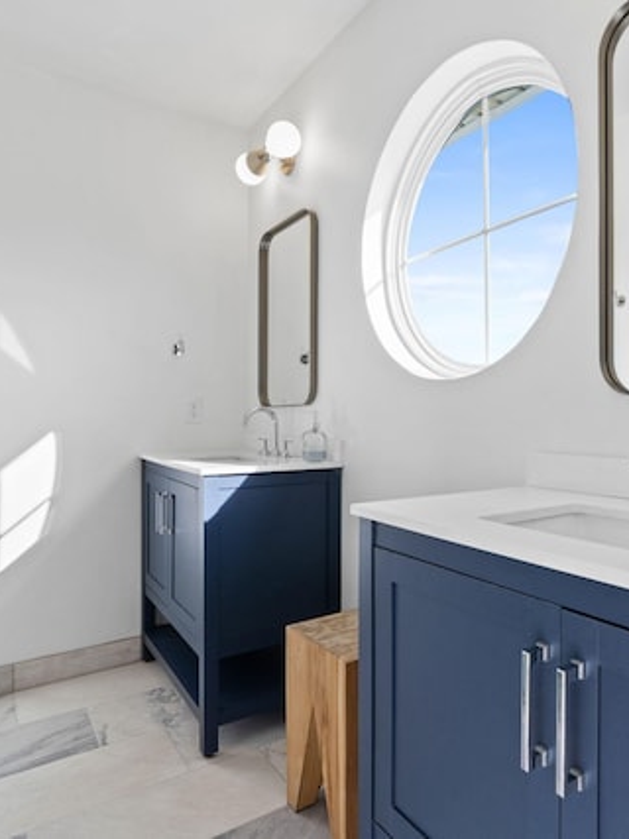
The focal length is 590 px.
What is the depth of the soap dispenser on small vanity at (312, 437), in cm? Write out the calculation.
Edge pixels: (315, 411), (315, 462)
True size ≈ 21.0 cm
Apparent size = 462 - 411 = 51 px
Depth = focal length * true size / apparent size = 590 * 21.0 / 51 = 242.9 cm
